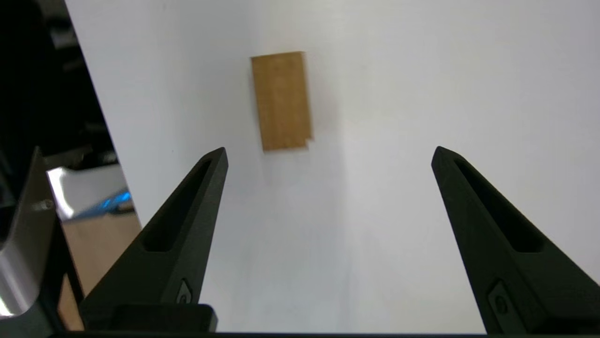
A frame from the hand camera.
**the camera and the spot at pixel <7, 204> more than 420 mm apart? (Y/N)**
N

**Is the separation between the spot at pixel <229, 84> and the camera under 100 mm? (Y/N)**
N

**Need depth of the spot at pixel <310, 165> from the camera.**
283 mm

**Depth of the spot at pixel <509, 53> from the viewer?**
277 mm

